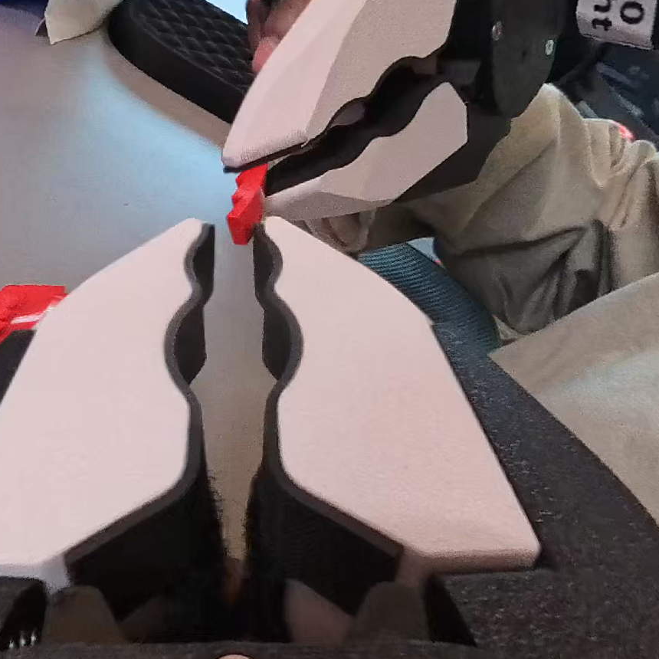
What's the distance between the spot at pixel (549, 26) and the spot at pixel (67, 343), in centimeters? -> 20.5 cm
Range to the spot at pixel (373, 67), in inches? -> 6.4 in
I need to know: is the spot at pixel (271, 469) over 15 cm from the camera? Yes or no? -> no
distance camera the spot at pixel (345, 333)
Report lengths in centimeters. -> 9.6 cm
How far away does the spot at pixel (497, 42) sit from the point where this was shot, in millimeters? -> 198 mm
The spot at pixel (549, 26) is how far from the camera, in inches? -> 8.7 in
